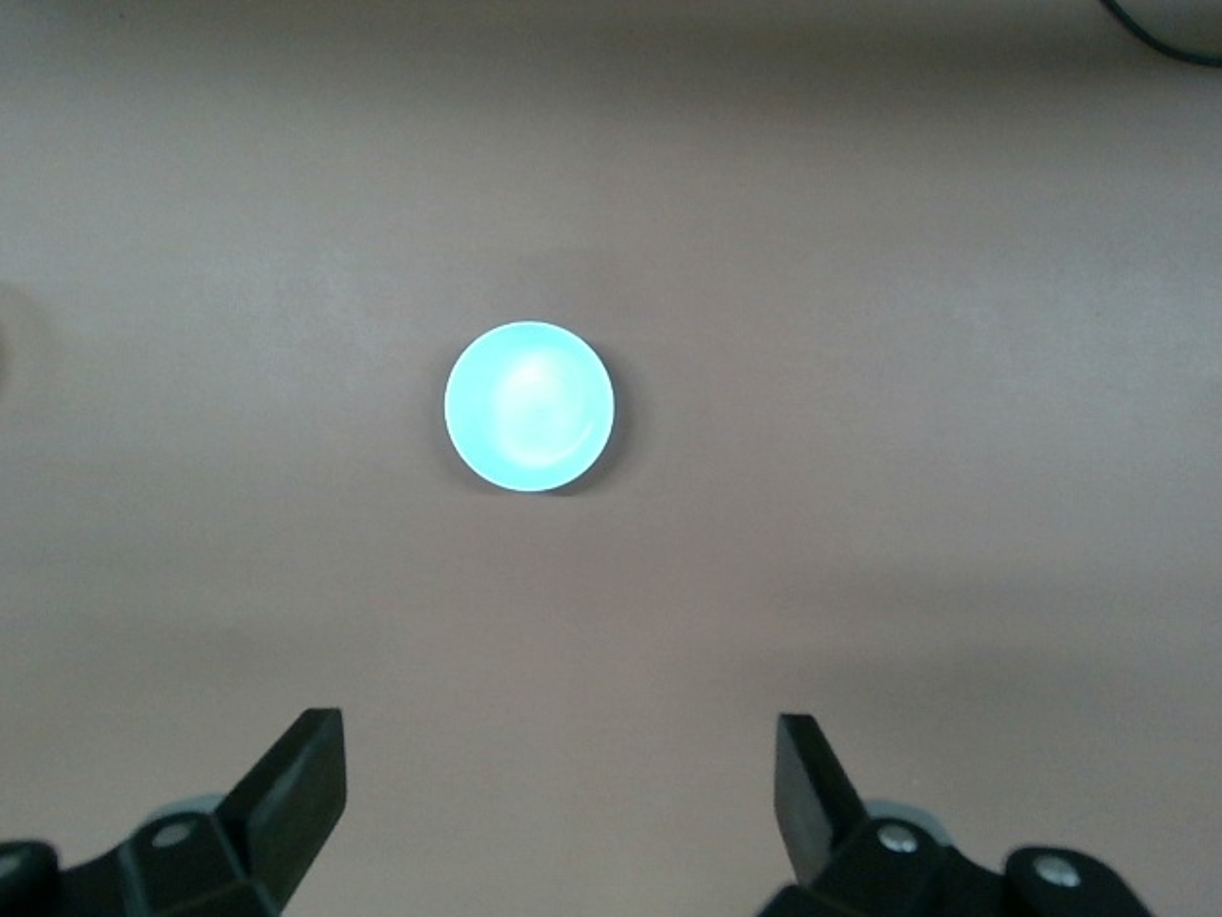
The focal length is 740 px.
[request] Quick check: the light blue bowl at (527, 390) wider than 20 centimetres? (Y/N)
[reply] N.
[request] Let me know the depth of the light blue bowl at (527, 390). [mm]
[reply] 562 millimetres.
